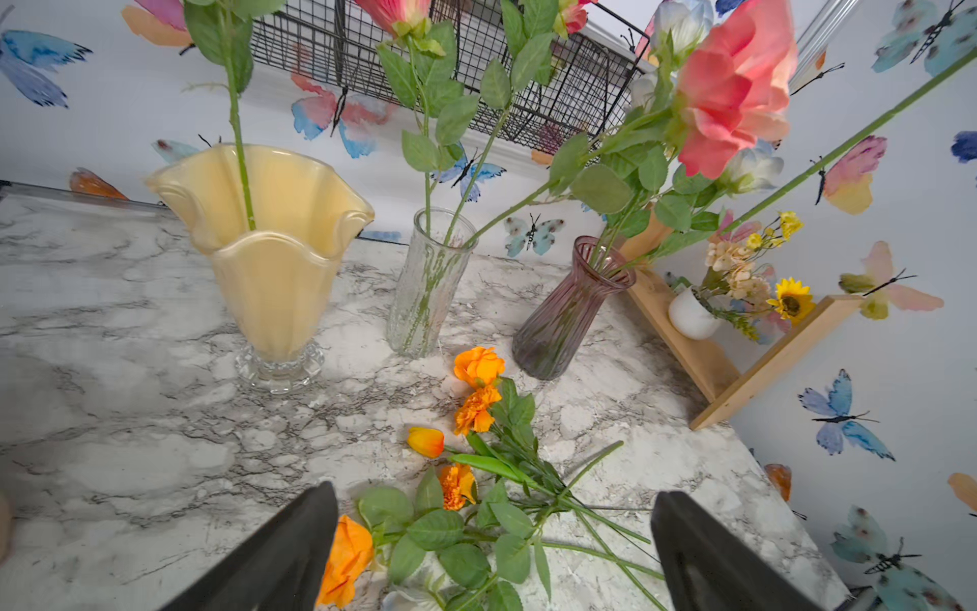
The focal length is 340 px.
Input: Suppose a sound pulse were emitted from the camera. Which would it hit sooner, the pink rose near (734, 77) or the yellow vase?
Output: the pink rose
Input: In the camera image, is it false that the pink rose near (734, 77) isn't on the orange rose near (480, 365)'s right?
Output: yes
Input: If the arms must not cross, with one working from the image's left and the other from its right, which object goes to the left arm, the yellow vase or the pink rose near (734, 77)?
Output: the yellow vase
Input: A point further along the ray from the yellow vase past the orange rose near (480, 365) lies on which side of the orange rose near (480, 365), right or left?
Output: right
